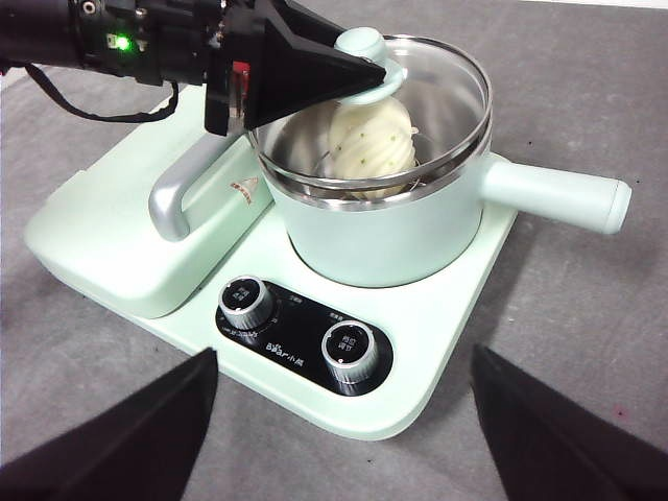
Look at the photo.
In what sideways direction, relative to this photo, does the small steamer at (386, 225) have to be moved to line up with the gripper? -> Left.
Is the ridged bun at (371, 145) too far for the gripper's fingertips, given they can travel 20 inches at most? (Y/N) -> N.
In the image, to move the small steamer at (386, 225) to the ridged bun at (371, 145), is the direction down or up? -> Up.
fingertips short of the small steamer at (386, 225) after moving the gripper 3 inches forward? (Y/N) -> Y.
